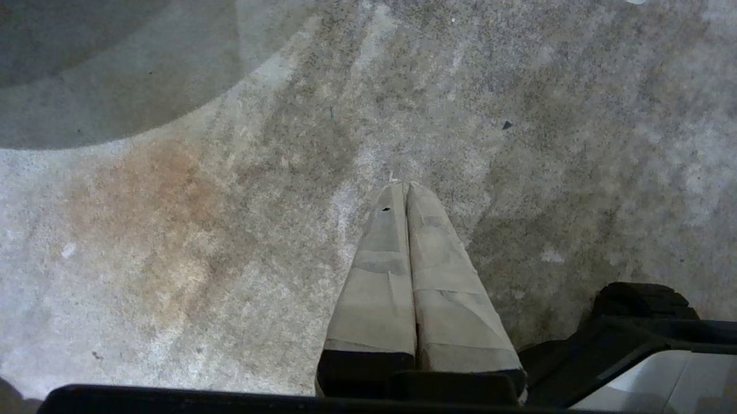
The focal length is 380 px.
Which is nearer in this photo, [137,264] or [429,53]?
[429,53]

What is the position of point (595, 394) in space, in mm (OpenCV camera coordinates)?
(186, 148, 302)

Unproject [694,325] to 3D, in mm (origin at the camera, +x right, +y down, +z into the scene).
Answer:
(302, 103, 341)

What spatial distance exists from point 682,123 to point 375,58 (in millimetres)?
434

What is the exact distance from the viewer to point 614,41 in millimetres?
504

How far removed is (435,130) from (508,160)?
0.112 m

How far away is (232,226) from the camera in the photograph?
547 millimetres

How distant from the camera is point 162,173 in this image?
545 mm

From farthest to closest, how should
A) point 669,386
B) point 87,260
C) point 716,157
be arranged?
point 87,260 → point 716,157 → point 669,386

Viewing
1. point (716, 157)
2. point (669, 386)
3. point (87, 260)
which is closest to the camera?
point (669, 386)

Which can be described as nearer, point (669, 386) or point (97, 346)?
point (669, 386)

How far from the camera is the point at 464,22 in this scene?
0.510m

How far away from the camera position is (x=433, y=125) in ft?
1.716

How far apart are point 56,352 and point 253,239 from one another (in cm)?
36.5

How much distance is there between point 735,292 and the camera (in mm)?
525

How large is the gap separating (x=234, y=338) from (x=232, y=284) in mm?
84

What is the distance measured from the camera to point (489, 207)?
1.736 feet

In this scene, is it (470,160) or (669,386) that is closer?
(669,386)

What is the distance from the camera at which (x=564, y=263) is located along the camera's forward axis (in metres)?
0.531

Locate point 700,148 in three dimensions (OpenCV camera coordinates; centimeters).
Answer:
(46.1, -9.1, 51.1)

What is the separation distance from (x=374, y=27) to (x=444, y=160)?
0.210 m

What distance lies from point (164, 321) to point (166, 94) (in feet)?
1.112

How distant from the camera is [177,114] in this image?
536 millimetres
